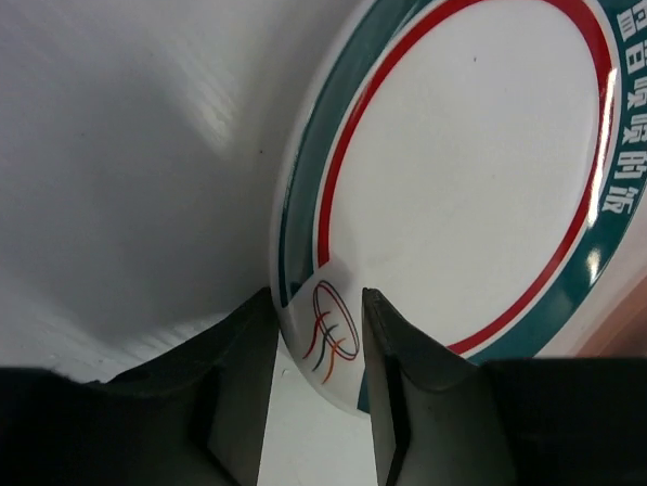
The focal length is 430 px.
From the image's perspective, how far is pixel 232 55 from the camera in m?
0.115

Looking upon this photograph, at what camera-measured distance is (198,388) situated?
6.6 cm

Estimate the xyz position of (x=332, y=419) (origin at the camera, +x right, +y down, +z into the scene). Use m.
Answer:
(0.004, 0.079, 0.188)

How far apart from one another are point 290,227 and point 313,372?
5.8 cm

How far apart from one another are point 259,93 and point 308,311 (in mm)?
71

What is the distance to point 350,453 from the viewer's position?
20.4 cm

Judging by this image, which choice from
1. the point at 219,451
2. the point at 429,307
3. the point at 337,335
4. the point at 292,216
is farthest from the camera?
the point at 429,307

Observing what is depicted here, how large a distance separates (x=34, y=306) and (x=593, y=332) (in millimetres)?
325

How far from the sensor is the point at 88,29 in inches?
3.87

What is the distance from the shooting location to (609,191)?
0.210 metres

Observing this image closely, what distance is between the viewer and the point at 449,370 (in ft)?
0.247

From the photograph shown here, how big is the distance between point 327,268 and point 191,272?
0.045m

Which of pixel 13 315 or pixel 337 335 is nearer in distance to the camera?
pixel 13 315

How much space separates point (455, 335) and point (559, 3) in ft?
0.467

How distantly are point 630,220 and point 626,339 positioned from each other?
130mm

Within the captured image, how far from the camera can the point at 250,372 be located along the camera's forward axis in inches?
3.98

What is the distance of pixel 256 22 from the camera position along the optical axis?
0.375 feet

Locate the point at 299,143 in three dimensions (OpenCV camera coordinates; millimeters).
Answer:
(-7, -29, 124)

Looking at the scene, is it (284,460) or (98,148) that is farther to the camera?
(284,460)

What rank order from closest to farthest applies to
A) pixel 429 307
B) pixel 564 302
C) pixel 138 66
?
pixel 138 66
pixel 429 307
pixel 564 302

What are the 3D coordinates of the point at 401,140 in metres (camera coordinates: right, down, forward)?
(0.026, -0.034, 0.142)

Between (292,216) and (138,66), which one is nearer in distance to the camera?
(138,66)

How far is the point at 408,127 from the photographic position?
0.142 m
